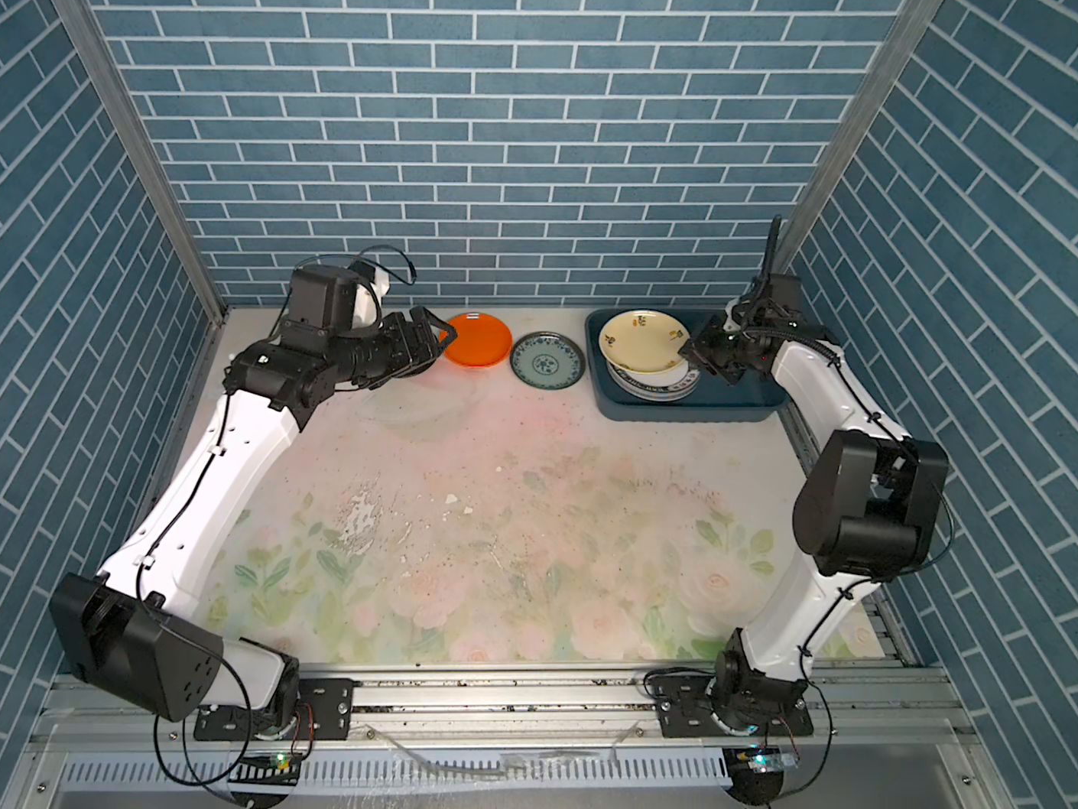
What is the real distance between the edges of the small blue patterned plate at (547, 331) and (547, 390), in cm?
13.6
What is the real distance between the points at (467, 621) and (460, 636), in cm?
2.3
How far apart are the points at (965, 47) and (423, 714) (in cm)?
116.0
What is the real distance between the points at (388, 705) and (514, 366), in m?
0.620
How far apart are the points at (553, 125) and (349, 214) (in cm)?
41.6
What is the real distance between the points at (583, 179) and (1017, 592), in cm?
83.9
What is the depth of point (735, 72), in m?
0.896
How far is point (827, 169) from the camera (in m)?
1.005
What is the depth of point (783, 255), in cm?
115.1
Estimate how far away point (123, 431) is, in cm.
94.4
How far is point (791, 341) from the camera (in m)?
0.664
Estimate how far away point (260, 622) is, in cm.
83.4
